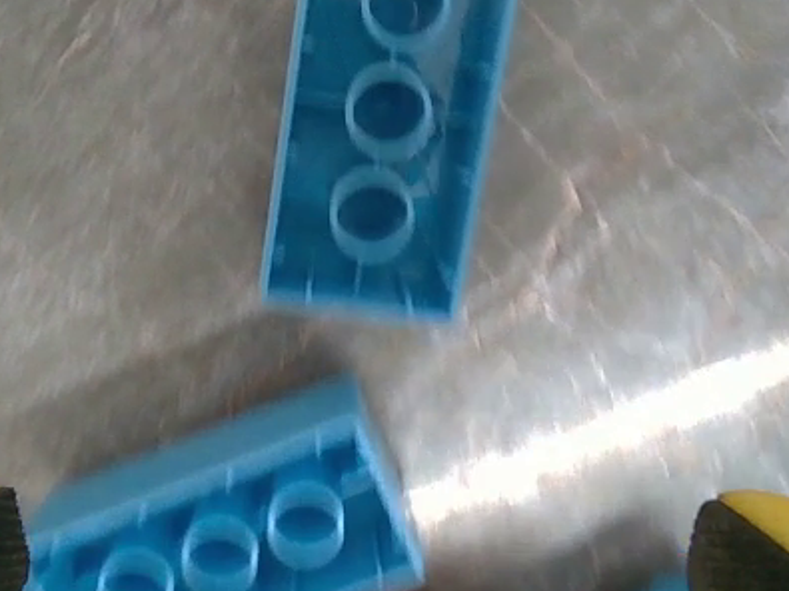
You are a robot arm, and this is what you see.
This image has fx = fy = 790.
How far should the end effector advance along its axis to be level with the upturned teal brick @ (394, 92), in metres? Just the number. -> 0.050
